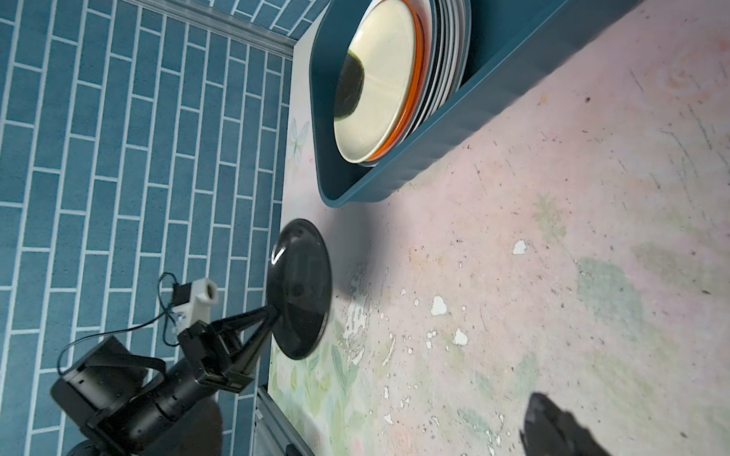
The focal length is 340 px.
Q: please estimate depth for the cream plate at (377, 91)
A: 36 centimeters
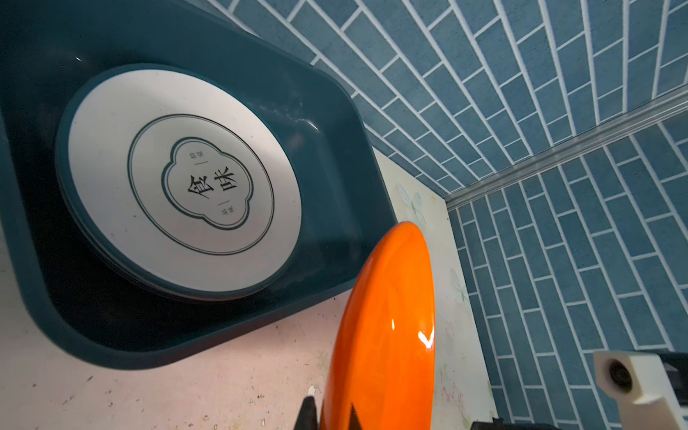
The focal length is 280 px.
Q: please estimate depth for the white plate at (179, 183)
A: 21 centimeters
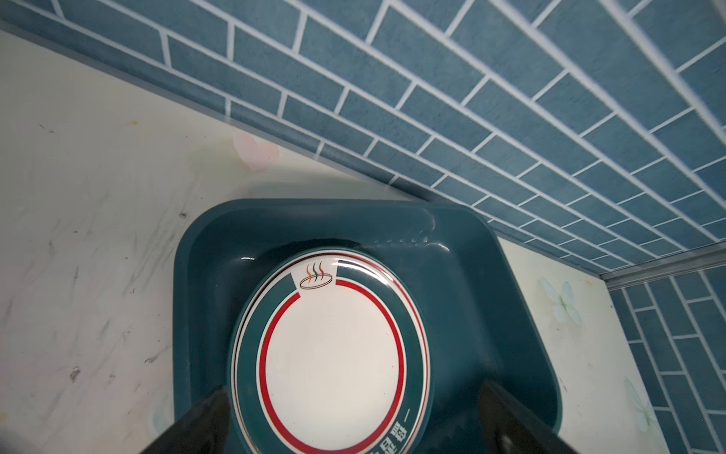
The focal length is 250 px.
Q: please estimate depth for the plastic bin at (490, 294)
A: 34 centimeters
